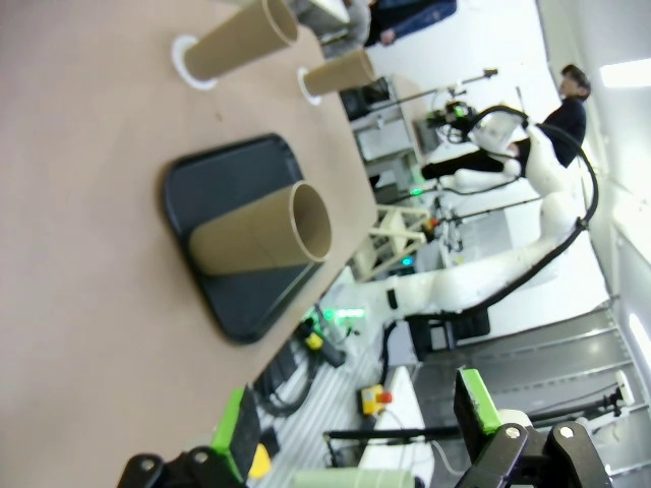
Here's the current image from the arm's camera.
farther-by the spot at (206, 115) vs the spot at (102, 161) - 164 mm
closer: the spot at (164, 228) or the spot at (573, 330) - the spot at (164, 228)
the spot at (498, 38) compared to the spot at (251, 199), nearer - the spot at (251, 199)
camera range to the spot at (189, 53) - 456 mm
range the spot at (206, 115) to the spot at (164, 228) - 197 mm
